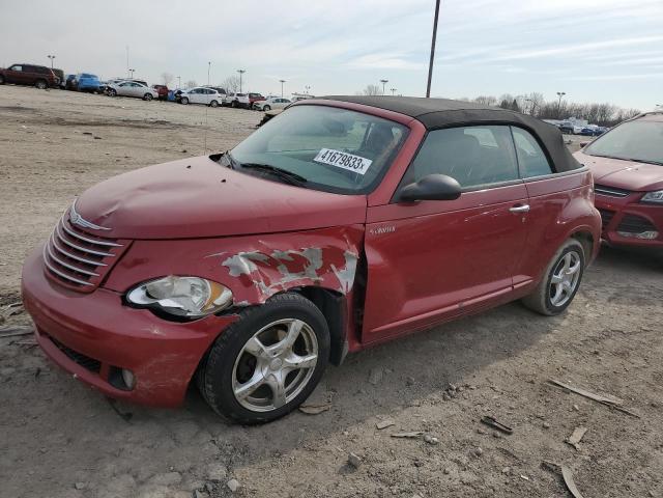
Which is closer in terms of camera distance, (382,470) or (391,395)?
(382,470)

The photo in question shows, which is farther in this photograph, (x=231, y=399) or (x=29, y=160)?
(x=29, y=160)

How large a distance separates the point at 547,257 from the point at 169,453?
3.22 metres

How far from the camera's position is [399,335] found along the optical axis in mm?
3482

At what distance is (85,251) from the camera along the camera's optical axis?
8.91ft

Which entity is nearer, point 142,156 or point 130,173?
point 130,173

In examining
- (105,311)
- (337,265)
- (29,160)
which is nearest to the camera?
(105,311)

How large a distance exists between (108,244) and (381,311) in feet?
5.10

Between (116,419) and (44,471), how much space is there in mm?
448

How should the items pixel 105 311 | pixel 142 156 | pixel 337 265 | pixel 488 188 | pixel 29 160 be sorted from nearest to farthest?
pixel 105 311 → pixel 337 265 → pixel 488 188 → pixel 29 160 → pixel 142 156

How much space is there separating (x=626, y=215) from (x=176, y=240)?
543cm

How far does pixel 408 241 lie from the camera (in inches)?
129

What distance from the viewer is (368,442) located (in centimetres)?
292

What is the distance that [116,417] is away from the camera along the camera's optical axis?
9.50 ft

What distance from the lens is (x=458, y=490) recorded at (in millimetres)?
2633

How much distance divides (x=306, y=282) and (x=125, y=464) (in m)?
1.21

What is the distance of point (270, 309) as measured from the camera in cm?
271

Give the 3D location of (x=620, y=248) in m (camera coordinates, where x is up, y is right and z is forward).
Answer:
(0.01, 3.52, 6.70)

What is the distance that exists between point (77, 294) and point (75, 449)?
0.74m

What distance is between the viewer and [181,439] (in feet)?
9.14

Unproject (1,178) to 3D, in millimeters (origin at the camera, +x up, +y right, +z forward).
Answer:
(1054, -4972, 8281)

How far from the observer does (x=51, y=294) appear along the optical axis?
2.73m

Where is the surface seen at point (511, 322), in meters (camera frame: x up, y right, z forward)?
(-0.62, 1.52, 4.64)
